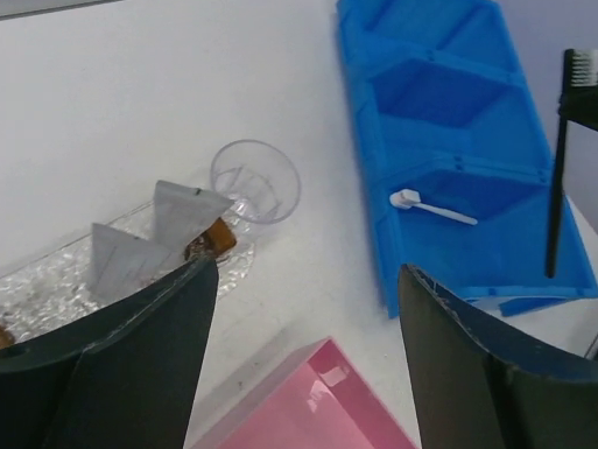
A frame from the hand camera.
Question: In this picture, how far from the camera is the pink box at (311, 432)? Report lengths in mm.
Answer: 426

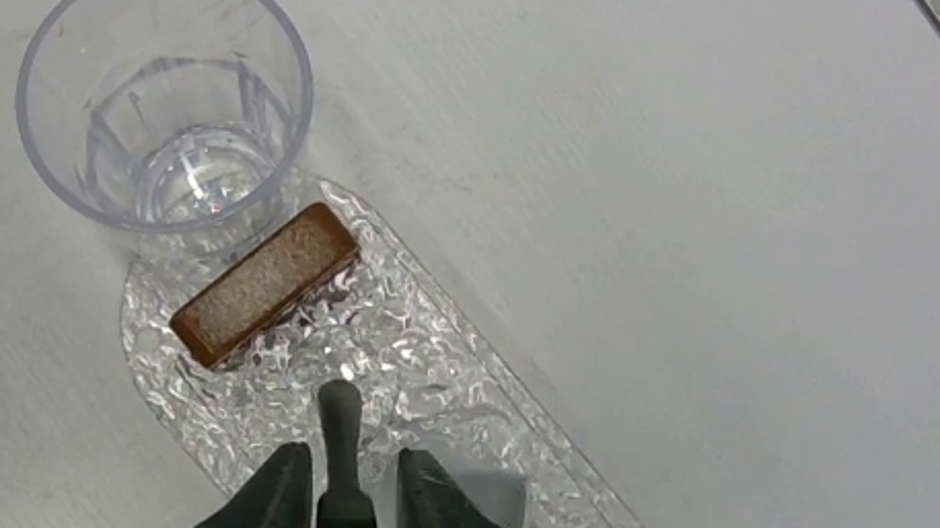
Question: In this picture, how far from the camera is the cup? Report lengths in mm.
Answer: 292

